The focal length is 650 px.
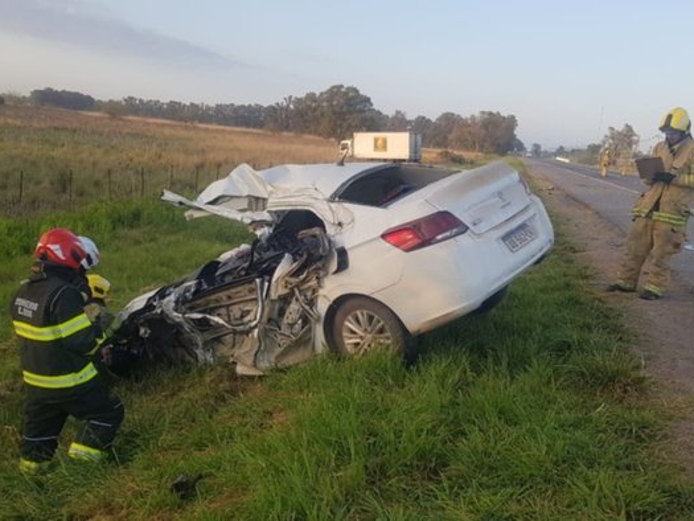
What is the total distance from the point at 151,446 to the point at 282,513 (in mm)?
1351

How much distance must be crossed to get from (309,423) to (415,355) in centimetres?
106

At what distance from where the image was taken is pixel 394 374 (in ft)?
12.8

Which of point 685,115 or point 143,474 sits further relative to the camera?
point 685,115

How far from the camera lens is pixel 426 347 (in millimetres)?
4438

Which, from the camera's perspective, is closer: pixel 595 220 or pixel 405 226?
pixel 405 226

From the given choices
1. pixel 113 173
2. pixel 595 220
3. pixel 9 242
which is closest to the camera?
pixel 9 242

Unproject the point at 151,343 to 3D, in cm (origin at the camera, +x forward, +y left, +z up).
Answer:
(476, 144, -61)

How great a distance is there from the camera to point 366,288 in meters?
4.03

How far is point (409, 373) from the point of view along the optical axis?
3.92 m

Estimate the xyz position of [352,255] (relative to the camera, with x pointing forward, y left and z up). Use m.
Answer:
(4.12, -0.03, 0.03)

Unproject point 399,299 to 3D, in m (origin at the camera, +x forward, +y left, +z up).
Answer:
(3.95, -0.32, -0.23)

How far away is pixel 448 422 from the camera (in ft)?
10.9

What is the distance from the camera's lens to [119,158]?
23951mm

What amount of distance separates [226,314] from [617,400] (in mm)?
2559

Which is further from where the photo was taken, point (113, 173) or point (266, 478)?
point (113, 173)

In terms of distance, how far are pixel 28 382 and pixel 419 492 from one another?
227cm

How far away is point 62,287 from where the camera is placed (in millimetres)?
3538

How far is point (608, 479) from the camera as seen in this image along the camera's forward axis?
2.70 m

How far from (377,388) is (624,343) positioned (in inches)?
84.5

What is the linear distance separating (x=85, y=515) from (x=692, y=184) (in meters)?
5.83

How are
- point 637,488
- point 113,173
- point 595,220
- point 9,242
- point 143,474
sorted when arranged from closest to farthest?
point 637,488, point 143,474, point 9,242, point 595,220, point 113,173

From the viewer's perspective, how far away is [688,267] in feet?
26.7
